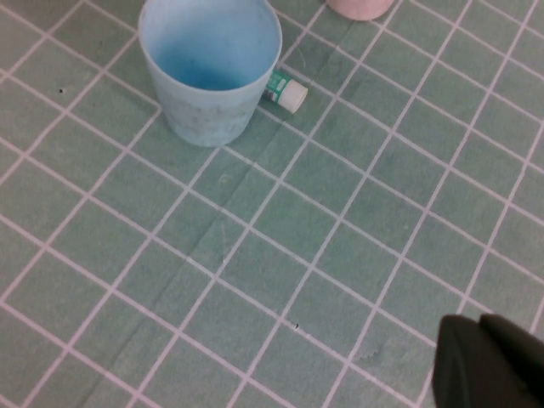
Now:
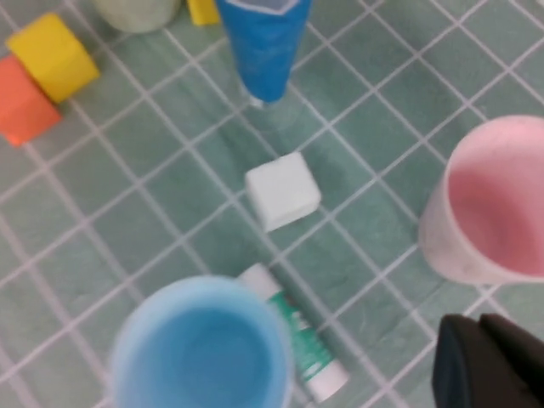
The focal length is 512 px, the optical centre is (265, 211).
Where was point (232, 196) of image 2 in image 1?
out of view
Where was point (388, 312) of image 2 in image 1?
[320, 50]
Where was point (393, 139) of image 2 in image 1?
out of view
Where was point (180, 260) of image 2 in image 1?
hidden
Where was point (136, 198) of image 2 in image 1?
[90, 7]
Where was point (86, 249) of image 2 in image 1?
[59, 51]
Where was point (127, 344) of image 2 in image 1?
[146, 28]
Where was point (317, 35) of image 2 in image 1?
out of view
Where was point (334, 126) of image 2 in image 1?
out of view
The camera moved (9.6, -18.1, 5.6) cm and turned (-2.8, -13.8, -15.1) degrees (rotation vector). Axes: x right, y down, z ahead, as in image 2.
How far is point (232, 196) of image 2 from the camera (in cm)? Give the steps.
Match in image 1: out of view, so can't triangulate
Depth ≈ 34.0 cm
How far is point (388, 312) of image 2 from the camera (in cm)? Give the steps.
Match in image 1: (320, 50)
Lens distortion: small
Corrected for the turn = (320, 50) rotated by (2.8, 13.8, 15.1) degrees = (500, 49)
Shift in y = 49 - 312 = -263 px
Pixels from centre = 49 - 211 = -162 px
Depth = (focal length × move down - pixels from centre × move ahead) / shift = (512 × (-18.1) - (-162) × 5.6) / (-263) = (-9267.2 - (-907.2)) / (-263) = -8360 / (-263) = 31.8 cm
